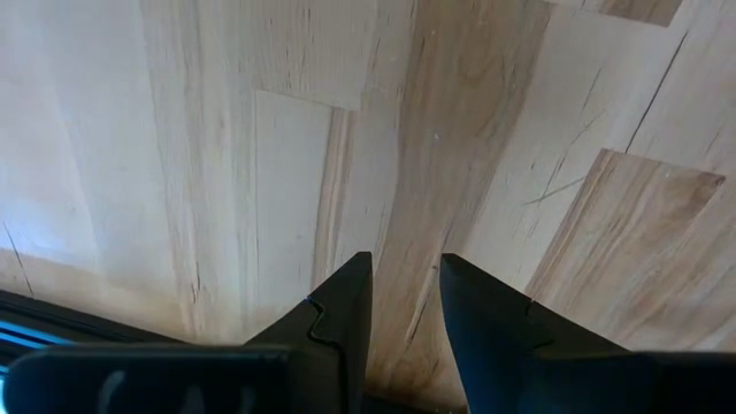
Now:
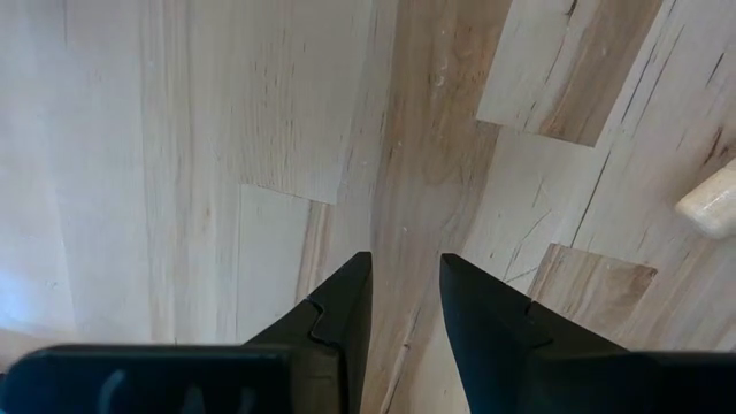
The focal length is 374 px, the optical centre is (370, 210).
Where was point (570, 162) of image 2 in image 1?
[635, 48]
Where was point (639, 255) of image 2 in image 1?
[706, 161]
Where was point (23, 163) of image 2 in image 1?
[23, 76]
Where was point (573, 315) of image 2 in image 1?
[619, 232]
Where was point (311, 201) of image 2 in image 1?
[332, 108]
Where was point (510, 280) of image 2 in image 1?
[552, 192]
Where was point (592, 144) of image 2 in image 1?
[666, 22]
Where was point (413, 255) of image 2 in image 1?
[444, 167]
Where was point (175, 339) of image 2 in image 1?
[196, 267]
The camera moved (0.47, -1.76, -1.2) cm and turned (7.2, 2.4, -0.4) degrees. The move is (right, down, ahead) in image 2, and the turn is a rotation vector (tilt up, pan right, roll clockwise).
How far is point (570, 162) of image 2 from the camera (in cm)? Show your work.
In image 1: (635, 48)
Lens distortion: small
Corrected for the turn = (635, 48) rotated by (-7.2, -2.4, 0.4) degrees = (602, 106)
Disparity in y = 106 - 162 = -56 px
Pixels from centre = 106 - 210 = -104 px
Depth = (focal length * move down - pixels from centre * move ahead) / disparity = (374 * (-1.76) - (-104) * (-1.2)) / (-56) = (-658.24 - 124.8) / (-56) = -783.04 / (-56) = 14.0 cm
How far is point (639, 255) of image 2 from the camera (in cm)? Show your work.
In image 1: (706, 161)
Lens distortion: small
Corrected for the turn = (706, 161) rotated by (-7.2, -2.4, 0.4) degrees = (676, 211)
Disparity in y = 211 - 255 = -44 px
Pixels from centre = 211 - 210 = 1 px
Depth = (focal length * move down - pixels from centre * move ahead) / disparity = (374 * (-1.76) - 1 * (-1.2)) / (-44) = (-658.24 - (-1.2)) / (-44) = -657.04 / (-44) = 14.9 cm
